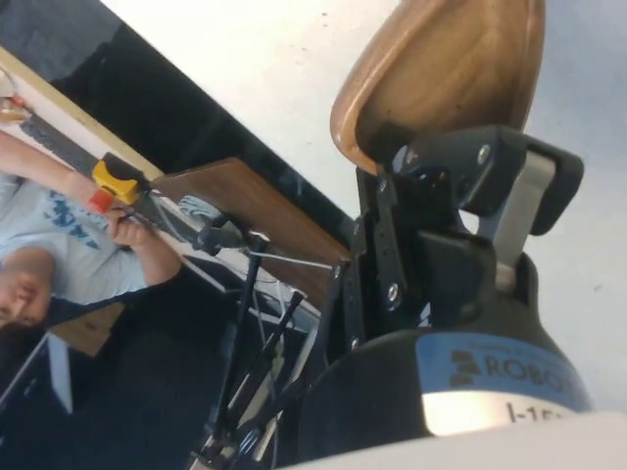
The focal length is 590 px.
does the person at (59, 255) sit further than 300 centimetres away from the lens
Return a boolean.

False

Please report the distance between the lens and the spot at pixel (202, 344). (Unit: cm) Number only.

229.6

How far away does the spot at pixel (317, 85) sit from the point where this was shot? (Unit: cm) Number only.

44.3

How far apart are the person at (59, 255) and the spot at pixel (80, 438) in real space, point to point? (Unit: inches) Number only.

60.4

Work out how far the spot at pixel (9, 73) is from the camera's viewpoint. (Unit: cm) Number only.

102.6

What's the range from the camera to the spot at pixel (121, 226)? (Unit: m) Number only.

1.477

